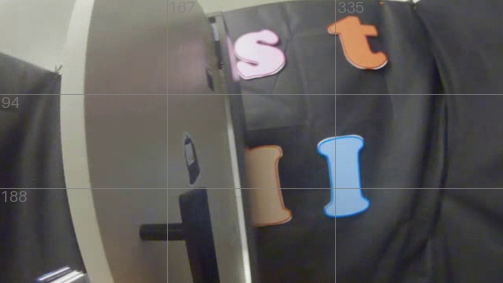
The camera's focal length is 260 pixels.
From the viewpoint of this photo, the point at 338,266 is 82 cm away.
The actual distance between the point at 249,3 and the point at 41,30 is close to 126 cm.
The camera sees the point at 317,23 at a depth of 90 cm.
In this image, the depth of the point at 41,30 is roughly 106 cm.
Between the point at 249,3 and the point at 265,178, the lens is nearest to the point at 265,178.
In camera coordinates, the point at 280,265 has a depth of 84 cm.
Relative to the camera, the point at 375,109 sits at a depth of 85 cm.
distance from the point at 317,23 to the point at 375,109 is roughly 44 cm
